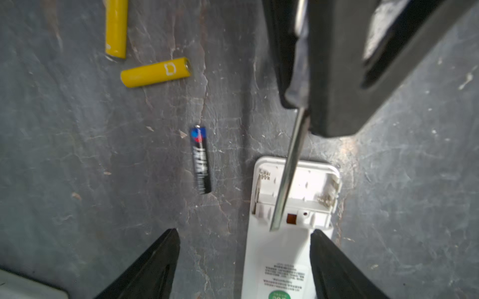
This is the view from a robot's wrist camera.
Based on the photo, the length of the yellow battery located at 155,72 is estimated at 2 in.
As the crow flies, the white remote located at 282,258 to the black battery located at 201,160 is 3 in.
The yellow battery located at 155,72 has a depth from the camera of 4 in.
